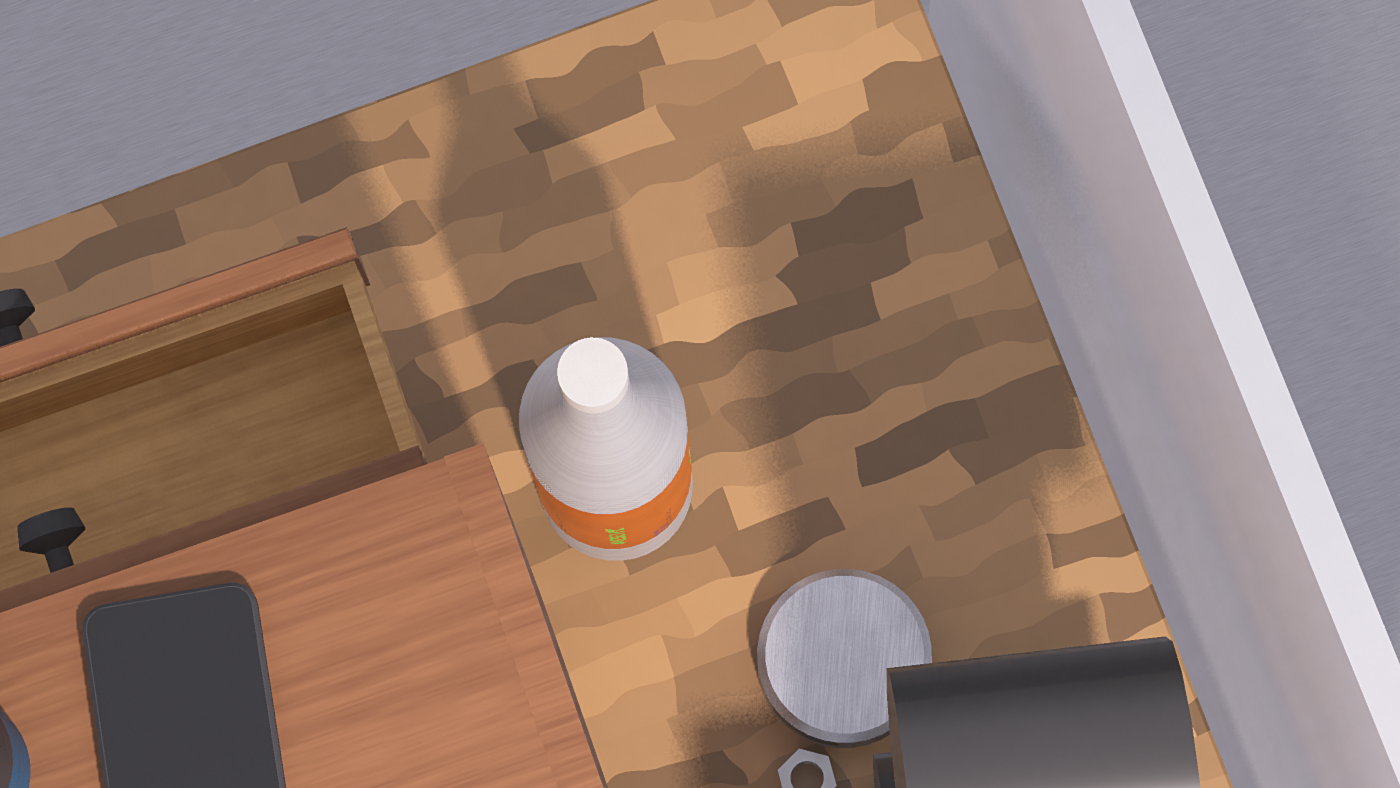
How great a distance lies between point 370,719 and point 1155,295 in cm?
54.0

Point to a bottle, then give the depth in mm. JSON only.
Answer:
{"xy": [608, 447], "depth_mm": 1879}

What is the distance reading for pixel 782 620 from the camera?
2.057 metres

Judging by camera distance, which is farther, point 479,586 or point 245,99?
point 245,99

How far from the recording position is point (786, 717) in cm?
205.1

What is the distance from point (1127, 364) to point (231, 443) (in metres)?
0.548

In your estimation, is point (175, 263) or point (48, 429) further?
point (175, 263)

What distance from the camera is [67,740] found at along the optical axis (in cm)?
163.6

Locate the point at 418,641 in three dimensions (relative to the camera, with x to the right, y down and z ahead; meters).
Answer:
(-0.109, 0.096, 1.641)

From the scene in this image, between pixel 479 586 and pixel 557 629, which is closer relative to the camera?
pixel 479 586

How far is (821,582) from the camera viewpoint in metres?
2.060

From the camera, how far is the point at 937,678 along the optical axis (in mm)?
1688

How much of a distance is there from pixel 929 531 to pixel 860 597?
2.45 inches

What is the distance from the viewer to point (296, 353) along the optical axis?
183.6 cm

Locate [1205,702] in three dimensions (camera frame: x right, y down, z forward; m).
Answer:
(0.279, 0.171, 2.342)

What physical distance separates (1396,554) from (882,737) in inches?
29.24

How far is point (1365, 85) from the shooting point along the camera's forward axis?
2.771m

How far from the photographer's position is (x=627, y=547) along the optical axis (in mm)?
2059
